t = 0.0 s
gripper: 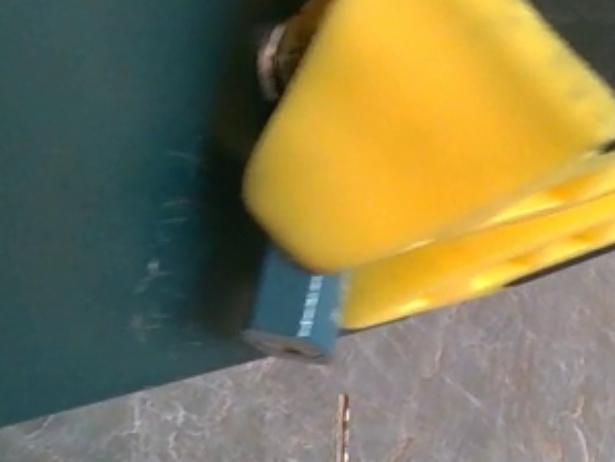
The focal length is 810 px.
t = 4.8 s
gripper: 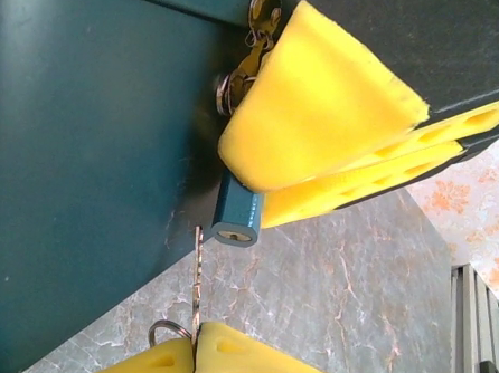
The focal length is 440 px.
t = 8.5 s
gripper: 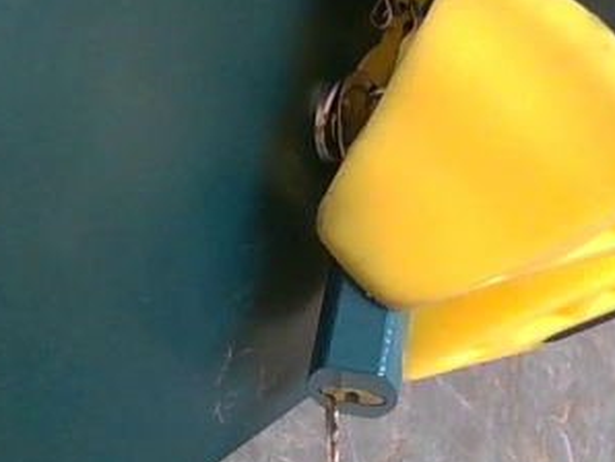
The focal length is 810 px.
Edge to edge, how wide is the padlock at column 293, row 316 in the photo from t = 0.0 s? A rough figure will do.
1 cm
